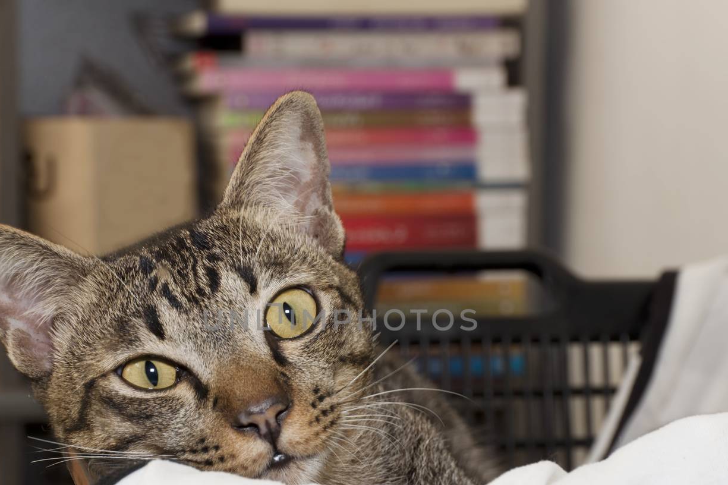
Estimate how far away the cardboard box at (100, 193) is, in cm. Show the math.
Opposite edges: (29, 185), (196, 185)
True size: about 8.6 cm
Size in pixels = 196 - 29 = 167 px
Focal length: about 1810 px
Depth = focal length * true size / size in pixels = 1810 * 8.6 / 167 = 93.2 cm
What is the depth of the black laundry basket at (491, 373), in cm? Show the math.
Opposite edges: (362, 284), (658, 284)
True size: about 13.3 cm
Size in pixels = 658 - 362 = 296 px
Depth = focal length * true size / size in pixels = 1810 * 13.3 / 296 = 81.3 cm
